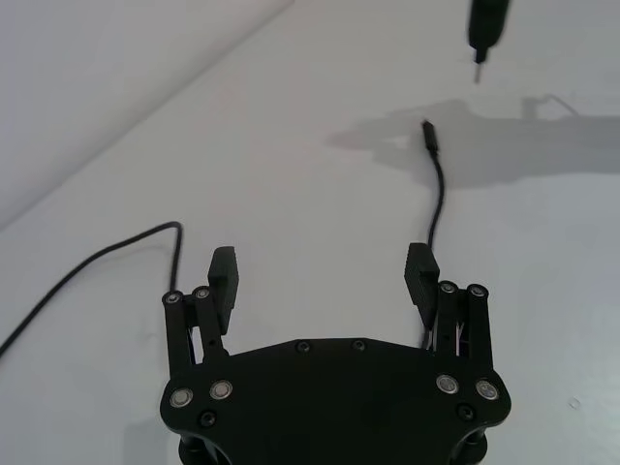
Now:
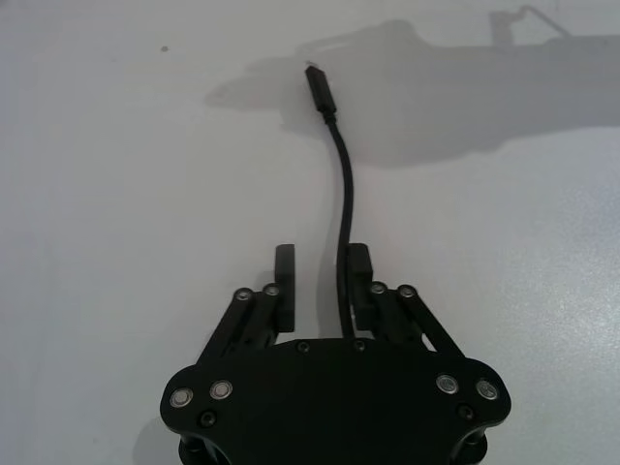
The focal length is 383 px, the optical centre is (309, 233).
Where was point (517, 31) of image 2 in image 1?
[540, 110]
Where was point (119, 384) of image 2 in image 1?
[260, 304]
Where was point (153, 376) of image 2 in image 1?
[281, 301]
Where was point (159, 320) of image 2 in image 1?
[286, 270]
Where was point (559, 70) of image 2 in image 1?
[567, 137]
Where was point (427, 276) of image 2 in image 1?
[459, 257]
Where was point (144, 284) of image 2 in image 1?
[278, 250]
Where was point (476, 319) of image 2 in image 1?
[488, 283]
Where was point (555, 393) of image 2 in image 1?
[534, 328]
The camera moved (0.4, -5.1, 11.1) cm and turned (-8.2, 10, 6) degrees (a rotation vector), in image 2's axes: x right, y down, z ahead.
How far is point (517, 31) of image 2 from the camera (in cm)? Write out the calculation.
In image 1: (540, 110)
Lens distortion: small
Without the rotation = (540, 110) rotated by (8.2, -10, -6) degrees = (451, 39)
Disparity in x = 451 - 517 = -66 px
Pixels from centre = 451 - 309 = 142 px
Depth = (focal length * move right - pixels from centre * move ahead) / disparity = (383 * 0.4 - 142 * 11.1) / (-66) = (153.2 - 1576.2) / (-66) = -1423 / (-66) = 21.6 cm
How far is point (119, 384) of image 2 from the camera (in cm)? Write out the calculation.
In image 1: (260, 304)
Lens distortion: small
Without the rotation = (260, 304) rotated by (8.2, -10, -6) degrees = (196, 258)
Disparity in y = 258 - 384 = -126 px
Pixels from centre = 258 - 233 = 25 px
Depth = (focal length * move down - pixels from centre * move ahead) / disparity = (383 * (-5.1) - 25 * 11.1) / (-126) = (-1953.3 - 277.5) / (-126) = -2230.8 / (-126) = 17.7 cm
